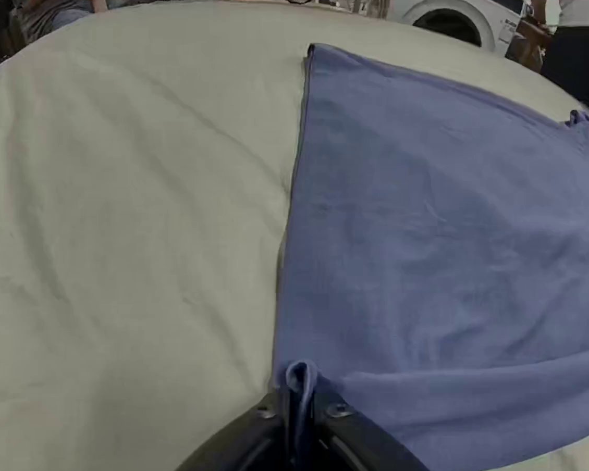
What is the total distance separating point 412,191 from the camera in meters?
0.20

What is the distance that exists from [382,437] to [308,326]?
72mm

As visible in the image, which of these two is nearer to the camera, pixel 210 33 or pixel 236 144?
pixel 236 144

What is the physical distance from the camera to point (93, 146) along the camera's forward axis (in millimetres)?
198

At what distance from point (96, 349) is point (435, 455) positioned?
17.9cm

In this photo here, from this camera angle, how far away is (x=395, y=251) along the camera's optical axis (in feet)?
0.56

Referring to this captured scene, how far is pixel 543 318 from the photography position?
0.14 meters

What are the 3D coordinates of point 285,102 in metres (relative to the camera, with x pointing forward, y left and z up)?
(0.252, 0.008, 0.120)

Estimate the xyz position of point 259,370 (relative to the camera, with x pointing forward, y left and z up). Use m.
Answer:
(0.129, 0.016, -0.063)

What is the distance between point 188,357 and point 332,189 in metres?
0.13

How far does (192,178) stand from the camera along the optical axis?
183mm

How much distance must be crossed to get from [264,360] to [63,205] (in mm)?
166

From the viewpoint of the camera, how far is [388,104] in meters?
0.27

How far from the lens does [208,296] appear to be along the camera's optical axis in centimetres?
14.3

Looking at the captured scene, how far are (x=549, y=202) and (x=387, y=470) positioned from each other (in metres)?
0.29

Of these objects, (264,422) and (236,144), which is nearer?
(264,422)

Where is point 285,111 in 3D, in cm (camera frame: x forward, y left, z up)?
(24.2, 0.8, 10.7)

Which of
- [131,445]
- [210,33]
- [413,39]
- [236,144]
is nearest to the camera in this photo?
[131,445]

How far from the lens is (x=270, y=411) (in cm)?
8.5

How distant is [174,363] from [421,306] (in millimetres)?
130

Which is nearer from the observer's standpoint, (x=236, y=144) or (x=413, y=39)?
(x=236, y=144)

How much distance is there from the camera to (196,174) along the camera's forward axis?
0.19m

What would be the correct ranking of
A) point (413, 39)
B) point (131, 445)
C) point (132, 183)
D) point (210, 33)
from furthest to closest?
point (413, 39)
point (210, 33)
point (132, 183)
point (131, 445)
